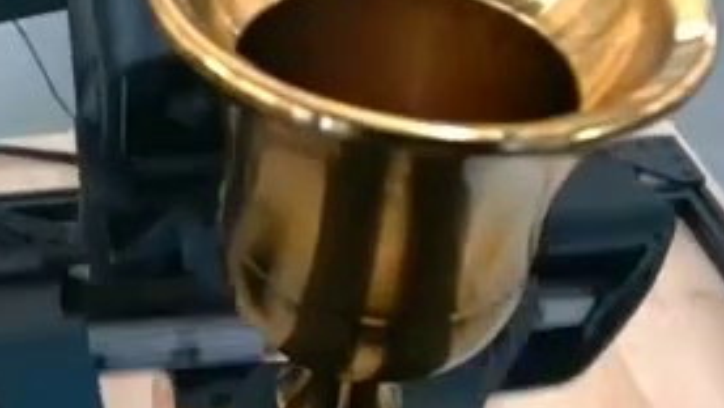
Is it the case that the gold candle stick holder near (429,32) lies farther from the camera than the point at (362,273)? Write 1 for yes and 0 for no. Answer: 1
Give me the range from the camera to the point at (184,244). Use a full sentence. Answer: Along the camera's viewing axis, the point at (184,244) is 6.6in out.
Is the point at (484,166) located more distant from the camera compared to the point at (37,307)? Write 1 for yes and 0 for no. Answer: 0
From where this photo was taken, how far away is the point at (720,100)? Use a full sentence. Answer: In camera coordinates, the point at (720,100) has a depth of 94.9in.
